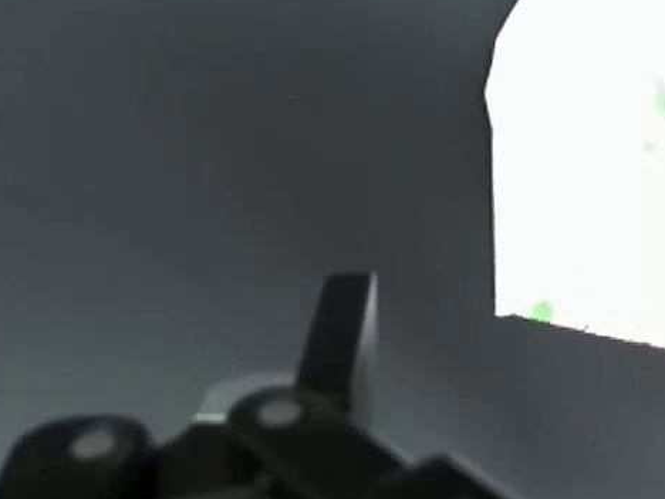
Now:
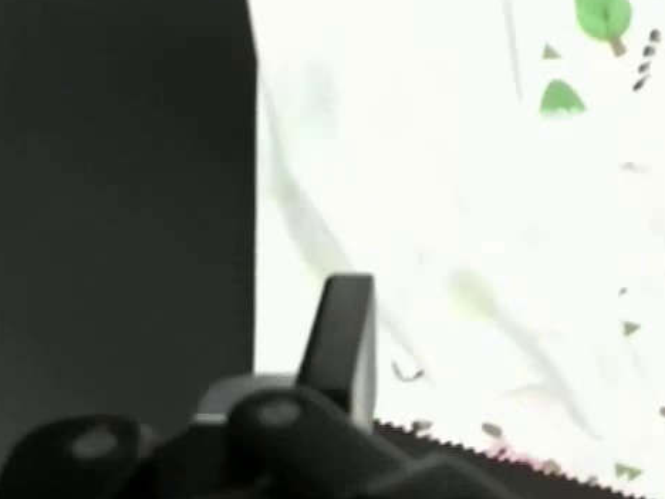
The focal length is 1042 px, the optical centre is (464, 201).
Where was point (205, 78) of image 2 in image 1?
[466, 154]
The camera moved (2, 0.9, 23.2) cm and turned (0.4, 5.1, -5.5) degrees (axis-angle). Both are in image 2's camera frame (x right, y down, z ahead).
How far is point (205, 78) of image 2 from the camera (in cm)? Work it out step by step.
Same point in image 1: (466, 154)
Lens distortion: small
With the camera's turn undone = (466, 154) rotated by (-0.4, -5.1, 5.5) degrees = (377, 157)
Disparity in x = 377 - 205 = 172 px
Pixels from centre = 377 - 464 = -87 px
Depth = (focal length * move right - pixels from centre * move ahead) / disparity = (1042 * 2 - (-87) * 23.2) / 172 = (2084 - (-2018.4)) / 172 = 4102.4 / 172 = 23.9 cm
